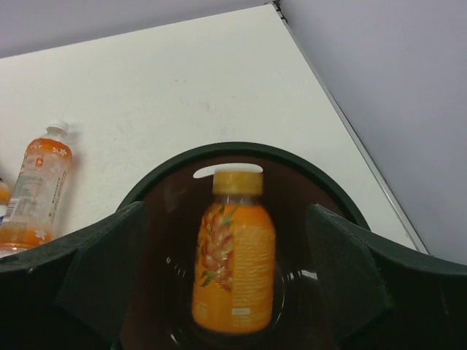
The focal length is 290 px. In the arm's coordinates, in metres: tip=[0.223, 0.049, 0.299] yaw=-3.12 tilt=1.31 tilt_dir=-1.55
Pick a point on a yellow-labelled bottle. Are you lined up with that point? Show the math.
Yellow-labelled bottle: pixel (28, 220)
Going straight down, the gripper lands at: (226, 275)
Error right in the picture ≈ -0.271 m
Error up in the picture ≈ 0.062 m
Picture right, in the arm's axes = (cos(yaw), sin(yaw)) = (cos(-3.12), sin(-3.12)) = (-1.000, -0.022)
Picture up, in the arm's axes = (-sin(yaw), cos(yaw)) = (0.022, -1.000)
Move = error right × picture right + error up × picture up = -0.271 × (-1.000, -0.022) + 0.062 × (0.022, -1.000) = (0.272, -0.056) m
Goal = tip + move = (0.223, 0.049) + (0.272, -0.056) = (0.495, -0.007) m
Distance to move = √(0.272² + (-0.056)²) = 0.278 m
Lined up (within 0.02 m)? 0.278 ≥ 0.02, so no
